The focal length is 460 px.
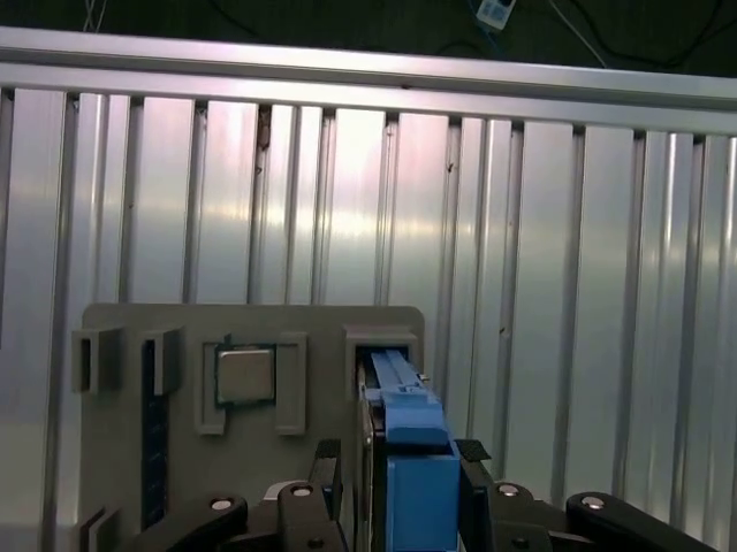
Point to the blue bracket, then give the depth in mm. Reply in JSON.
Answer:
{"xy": [415, 461], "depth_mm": 124}

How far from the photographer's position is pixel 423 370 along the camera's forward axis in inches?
11.18

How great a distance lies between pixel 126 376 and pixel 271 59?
0.21m

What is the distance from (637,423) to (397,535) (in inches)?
9.26

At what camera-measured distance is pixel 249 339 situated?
0.898 ft

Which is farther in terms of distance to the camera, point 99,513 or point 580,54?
point 580,54

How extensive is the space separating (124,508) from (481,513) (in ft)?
0.82

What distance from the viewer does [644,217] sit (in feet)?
0.95

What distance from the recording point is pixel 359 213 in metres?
0.29

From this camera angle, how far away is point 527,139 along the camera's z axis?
28.9 cm

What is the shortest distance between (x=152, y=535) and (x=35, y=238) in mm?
259

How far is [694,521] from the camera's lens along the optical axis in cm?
29.0

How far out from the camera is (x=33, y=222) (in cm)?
28.1

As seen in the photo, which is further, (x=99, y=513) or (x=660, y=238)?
(x=660, y=238)

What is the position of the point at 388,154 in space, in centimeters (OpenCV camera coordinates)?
(1.4, -8.1, 29.0)

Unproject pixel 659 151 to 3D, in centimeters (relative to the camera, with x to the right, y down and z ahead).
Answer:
(18.8, -8.5, 29.0)

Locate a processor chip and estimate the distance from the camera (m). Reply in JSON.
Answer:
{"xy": [244, 375], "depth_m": 0.266}

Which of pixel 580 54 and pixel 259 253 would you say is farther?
pixel 580 54

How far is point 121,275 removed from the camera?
0.28m
